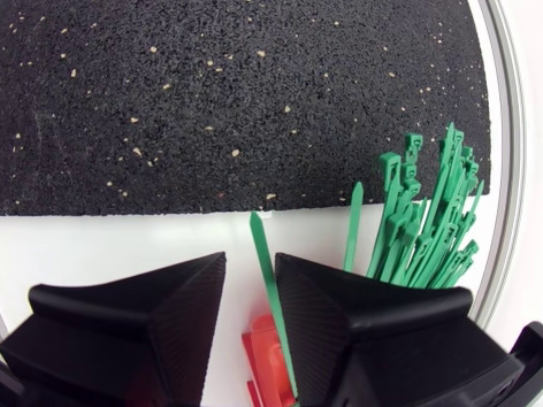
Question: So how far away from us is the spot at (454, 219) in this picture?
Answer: 126 mm

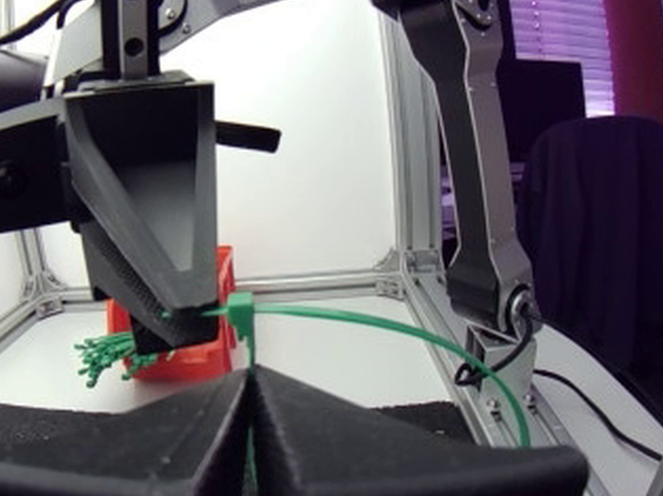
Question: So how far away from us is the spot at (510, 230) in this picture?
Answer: 399 mm

